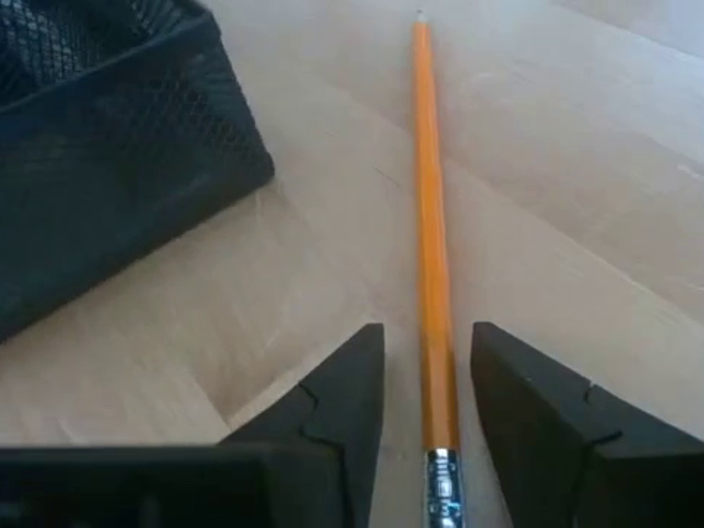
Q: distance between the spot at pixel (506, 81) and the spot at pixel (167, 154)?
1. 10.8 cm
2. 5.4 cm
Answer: 1.
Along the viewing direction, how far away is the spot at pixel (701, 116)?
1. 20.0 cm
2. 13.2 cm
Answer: 2.
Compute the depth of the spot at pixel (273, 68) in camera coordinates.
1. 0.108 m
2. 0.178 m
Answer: 2.
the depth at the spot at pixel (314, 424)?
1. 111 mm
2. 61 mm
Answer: 2.
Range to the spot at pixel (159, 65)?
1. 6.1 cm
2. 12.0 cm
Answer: 2.
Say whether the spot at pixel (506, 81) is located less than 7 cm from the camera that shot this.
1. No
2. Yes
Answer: 1.
